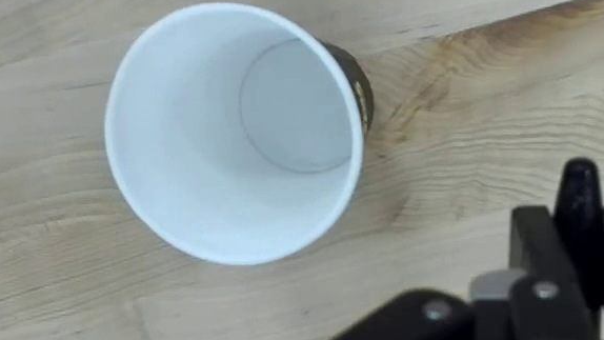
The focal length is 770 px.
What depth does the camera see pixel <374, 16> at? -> approximately 35.1 cm
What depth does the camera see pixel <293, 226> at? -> approximately 28.0 cm
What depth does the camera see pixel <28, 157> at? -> approximately 40.8 cm
